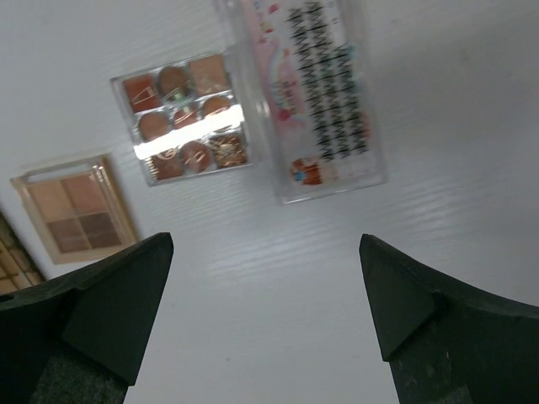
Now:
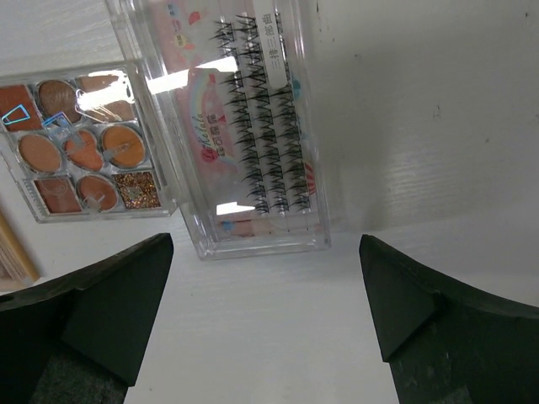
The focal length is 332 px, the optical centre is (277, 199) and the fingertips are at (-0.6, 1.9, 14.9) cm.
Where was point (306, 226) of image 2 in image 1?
[364, 169]
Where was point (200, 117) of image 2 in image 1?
[276, 84]
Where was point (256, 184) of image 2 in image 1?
[322, 135]
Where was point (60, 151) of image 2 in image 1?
[170, 123]
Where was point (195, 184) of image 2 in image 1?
[273, 140]
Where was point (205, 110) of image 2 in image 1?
[281, 78]
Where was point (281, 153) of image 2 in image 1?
[341, 105]
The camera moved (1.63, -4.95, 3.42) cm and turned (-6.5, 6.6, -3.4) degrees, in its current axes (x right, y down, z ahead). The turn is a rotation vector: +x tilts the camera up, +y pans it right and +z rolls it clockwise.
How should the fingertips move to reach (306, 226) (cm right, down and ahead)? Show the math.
In image 1: (364, 169)
Lens distortion: small
With the camera's turn undone = (364, 169) rotated by (6.5, -6.6, 3.4) degrees = (328, 136)
Shift in y = 136 - 226 = -90 px
Pixels from centre = 136 - 199 = -63 px
Depth = (focal length · move down - pixels from centre · move ahead) / shift = (332 · (-4.95) - (-63) · 3.42) / (-90) = (-1643.4 - (-215.46)) / (-90) = -1427.94 / (-90) = 15.9 cm
Right of the camera = (x - centre x) · depth / focal length = (306 - 277) · 15.9 / 332 = 1.4 cm
Down from the camera = (y - centre y) · depth / focal length = (226 - 199) · 15.9 / 332 = 1.3 cm
Offset = (right, down, depth) - fingertips = (1.4, 1.3, 15.9) - (-0.6, 1.9, 14.9) = (2.0, -0.6, 1.0) cm
Between the fingers? maybe
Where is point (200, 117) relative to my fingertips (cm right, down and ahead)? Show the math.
In image 1: (276, 84)
Lens distortion: small
With the camera's turn undone = (276, 84) rotated by (6.5, -6.6, 3.4) degrees = (245, 38)
Shift in y = 38 - 117 = -79 px
Pixels from centre = 38 - 199 = -161 px
Depth = (focal length · move down - pixels from centre · move ahead) / shift = (332 · (-4.95) - (-161) · 3.42) / (-79) = (-1643.4 - (-550.62)) / (-79) = -1092.78 / (-79) = 13.8 cm
Right of the camera = (x - centre x) · depth / focal length = (200 - 277) · 13.8 / 332 = -3.2 cm
Down from the camera = (y - centre y) · depth / focal length = (117 - 199) · 13.8 / 332 = -3.4 cm
Offset = (right, down, depth) - fingertips = (-3.2, -3.4, 13.8) - (-0.6, 1.9, 14.9) = (-2.6, -5.3, -1.1) cm
Between the fingers? no
